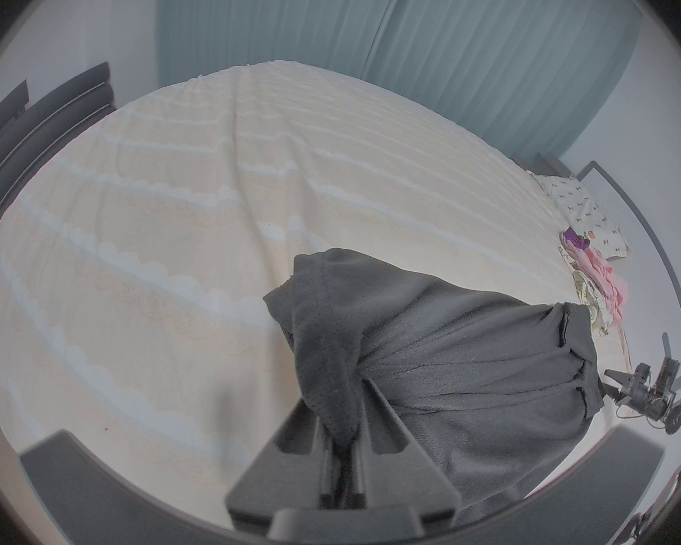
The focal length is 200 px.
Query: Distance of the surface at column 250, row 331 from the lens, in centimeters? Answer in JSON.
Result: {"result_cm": 10.5}
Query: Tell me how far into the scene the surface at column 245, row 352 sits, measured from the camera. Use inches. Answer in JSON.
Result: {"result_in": 3.9}
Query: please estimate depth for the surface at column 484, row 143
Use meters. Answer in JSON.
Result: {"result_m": 0.809}
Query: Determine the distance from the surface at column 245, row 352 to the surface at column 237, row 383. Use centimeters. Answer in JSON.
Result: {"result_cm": 1.7}
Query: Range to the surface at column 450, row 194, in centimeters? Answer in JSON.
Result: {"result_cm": 28.1}
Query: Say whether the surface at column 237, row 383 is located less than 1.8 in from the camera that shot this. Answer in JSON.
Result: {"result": false}
